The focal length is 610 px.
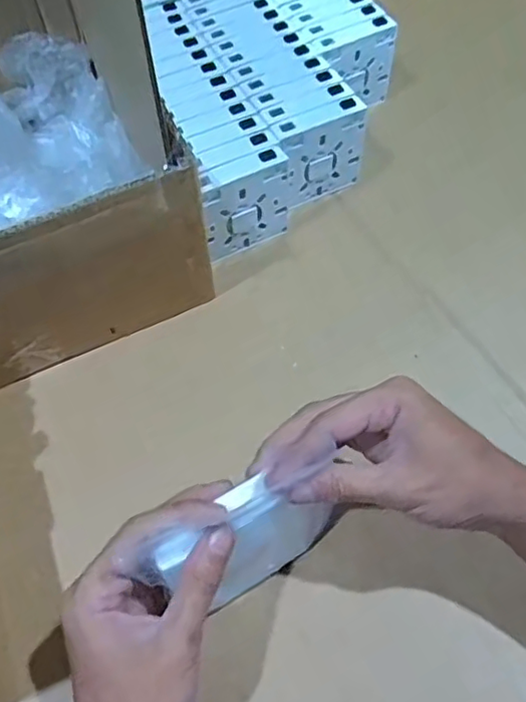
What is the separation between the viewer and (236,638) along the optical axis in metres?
0.39

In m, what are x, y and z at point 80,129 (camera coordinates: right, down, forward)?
(-0.171, -0.209, 0.562)

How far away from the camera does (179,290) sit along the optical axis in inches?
18.95

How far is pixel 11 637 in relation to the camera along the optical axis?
0.38 m

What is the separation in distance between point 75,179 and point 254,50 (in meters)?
0.21

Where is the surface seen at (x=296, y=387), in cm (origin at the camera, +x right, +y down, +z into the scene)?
(2.6, 2.8, 46.9)

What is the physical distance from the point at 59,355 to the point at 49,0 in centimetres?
33.2

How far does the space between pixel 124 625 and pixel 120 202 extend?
245 millimetres

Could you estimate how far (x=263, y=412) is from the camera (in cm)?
46.5

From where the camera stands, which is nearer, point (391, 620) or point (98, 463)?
point (391, 620)

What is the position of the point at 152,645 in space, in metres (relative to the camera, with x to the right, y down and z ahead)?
(-0.053, 0.141, 0.294)

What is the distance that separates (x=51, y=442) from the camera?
1.490ft

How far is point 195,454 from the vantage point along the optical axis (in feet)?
1.51

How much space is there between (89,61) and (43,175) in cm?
18.2

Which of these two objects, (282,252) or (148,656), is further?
(282,252)

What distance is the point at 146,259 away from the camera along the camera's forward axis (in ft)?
1.44

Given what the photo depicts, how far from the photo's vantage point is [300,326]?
0.49 metres

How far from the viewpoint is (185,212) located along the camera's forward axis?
41.1 cm

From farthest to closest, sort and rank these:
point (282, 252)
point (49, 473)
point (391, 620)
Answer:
point (282, 252) > point (49, 473) > point (391, 620)

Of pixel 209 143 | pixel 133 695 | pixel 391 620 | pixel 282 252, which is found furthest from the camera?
pixel 282 252

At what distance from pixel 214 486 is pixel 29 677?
16.9cm

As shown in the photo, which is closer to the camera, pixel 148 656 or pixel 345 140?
pixel 148 656

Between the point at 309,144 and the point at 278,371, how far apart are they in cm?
19.7
